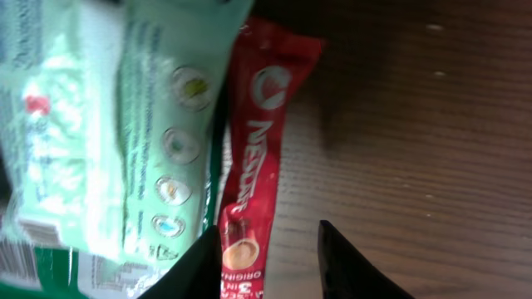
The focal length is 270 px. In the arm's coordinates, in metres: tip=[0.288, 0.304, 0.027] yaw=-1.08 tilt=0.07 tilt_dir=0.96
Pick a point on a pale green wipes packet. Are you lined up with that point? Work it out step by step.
Pale green wipes packet: at (181, 32)
Spot straight below the gripper: (264, 213)
Error right in the image ≈ -0.022 m
Error up in the image ≈ 0.069 m
Image right, in the arm's axes = (cos(yaw), sin(yaw)) = (cos(-1.08), sin(-1.08)) = (0.471, -0.882)
Image up, in the arm's axes = (-sin(yaw), cos(yaw)) = (0.882, 0.471)
Move = error right × image right + error up × image up = -0.022 × (0.471, -0.882) + 0.069 × (0.882, 0.471) = (0.050, 0.052) m
Goal = tip + move = (0.288, 0.304) + (0.050, 0.052) = (0.338, 0.356) m
Distance to move = √(0.050² + 0.052²) = 0.072 m
Lined up (within 0.02 m)? 0.072 ≥ 0.02, so no
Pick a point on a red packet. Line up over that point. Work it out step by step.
Red packet: at (276, 55)
Spot straight below the gripper: (264, 213)
Error right in the image ≈ 0.004 m
Error up in the image ≈ 0.064 m
Image right, in the arm's axes = (cos(yaw), sin(yaw)) = (cos(-1.08), sin(-1.08)) = (0.471, -0.882)
Image up, in the arm's axes = (-sin(yaw), cos(yaw)) = (0.882, 0.471)
Move = error right × image right + error up × image up = 0.004 × (0.471, -0.882) + 0.064 × (0.882, 0.471) = (0.058, 0.027) m
Goal = tip + move = (0.288, 0.304) + (0.058, 0.027) = (0.346, 0.331) m
Distance to move = √(0.058² + 0.027²) = 0.064 m
Already lined up (within 0.02 m)? 0.064 ≥ 0.02, so no
